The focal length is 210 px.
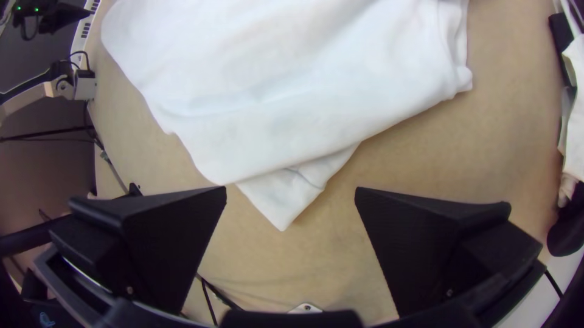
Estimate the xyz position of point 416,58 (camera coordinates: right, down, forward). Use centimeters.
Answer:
(8.4, -5.5, 11.6)

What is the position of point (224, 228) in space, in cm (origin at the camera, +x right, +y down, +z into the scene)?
(-7.6, 9.9, 20.8)

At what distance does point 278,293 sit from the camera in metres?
0.198

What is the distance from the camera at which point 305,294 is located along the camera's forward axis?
0.186m

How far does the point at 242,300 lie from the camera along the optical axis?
22.2 centimetres

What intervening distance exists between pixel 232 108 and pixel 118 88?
0.292 m

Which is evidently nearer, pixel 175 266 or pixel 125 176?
pixel 175 266

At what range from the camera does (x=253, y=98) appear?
15.3cm

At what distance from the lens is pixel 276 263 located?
0.191 meters

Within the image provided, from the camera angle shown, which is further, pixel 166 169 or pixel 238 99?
pixel 166 169

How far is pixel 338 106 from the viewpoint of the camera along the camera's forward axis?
125mm

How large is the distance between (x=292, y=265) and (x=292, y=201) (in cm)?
8.5

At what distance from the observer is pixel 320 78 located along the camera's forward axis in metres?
0.143

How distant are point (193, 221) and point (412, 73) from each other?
0.480 ft

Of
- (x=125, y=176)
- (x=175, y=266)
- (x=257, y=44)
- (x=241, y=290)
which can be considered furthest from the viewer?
(x=125, y=176)

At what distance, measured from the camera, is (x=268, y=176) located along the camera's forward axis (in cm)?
16.1

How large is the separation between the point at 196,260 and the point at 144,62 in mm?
282

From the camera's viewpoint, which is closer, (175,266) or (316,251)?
(175,266)

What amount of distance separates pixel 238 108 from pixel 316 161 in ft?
0.229

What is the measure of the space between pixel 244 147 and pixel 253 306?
240 millimetres

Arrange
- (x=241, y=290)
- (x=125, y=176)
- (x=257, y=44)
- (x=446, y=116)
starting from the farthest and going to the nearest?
(x=125, y=176) → (x=241, y=290) → (x=257, y=44) → (x=446, y=116)

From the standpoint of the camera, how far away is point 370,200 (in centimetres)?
9.1

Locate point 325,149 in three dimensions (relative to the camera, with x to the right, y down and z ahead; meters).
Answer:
(0.020, 0.006, 0.128)
